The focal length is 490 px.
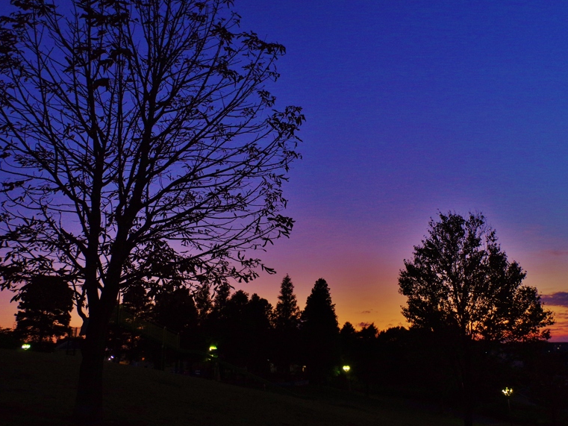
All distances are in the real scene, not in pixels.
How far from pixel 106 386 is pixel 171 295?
8254 millimetres

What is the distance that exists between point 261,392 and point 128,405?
12646 millimetres

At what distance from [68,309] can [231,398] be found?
37.2ft

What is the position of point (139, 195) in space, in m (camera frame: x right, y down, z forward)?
(-3.36, -0.42, 11.65)

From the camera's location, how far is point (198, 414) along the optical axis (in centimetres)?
1578

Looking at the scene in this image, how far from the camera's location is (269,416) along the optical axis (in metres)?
18.3

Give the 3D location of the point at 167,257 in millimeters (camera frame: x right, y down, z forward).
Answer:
(-2616, 994, 11212)

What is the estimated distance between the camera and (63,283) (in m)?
10.9

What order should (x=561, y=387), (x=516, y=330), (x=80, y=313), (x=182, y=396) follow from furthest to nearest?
(x=561, y=387), (x=516, y=330), (x=182, y=396), (x=80, y=313)

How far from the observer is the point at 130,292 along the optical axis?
11554mm

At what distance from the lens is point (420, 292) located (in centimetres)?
2421

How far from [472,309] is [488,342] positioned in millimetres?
1597

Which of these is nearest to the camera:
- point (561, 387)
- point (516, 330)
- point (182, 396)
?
point (182, 396)

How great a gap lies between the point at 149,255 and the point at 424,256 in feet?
54.1

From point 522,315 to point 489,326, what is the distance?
161cm

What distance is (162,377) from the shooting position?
24.1m

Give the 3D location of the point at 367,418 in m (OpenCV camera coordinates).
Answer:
(4.68, 11.48, 27.43)

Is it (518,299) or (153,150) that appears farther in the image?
(518,299)

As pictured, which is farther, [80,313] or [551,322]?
[551,322]

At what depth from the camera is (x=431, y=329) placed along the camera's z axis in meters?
24.0

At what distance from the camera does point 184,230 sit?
470 inches

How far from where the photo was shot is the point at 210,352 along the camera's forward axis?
130 feet
